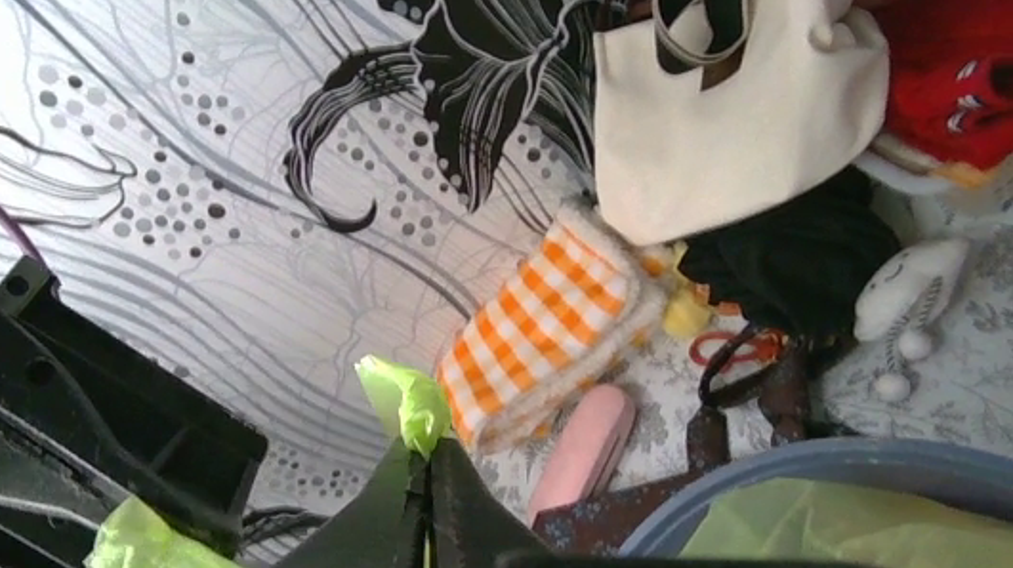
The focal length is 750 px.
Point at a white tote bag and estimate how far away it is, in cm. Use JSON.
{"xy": [691, 157], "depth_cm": 66.2}
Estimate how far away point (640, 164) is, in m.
0.707
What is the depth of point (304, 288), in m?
0.775
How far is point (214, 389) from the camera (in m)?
0.802
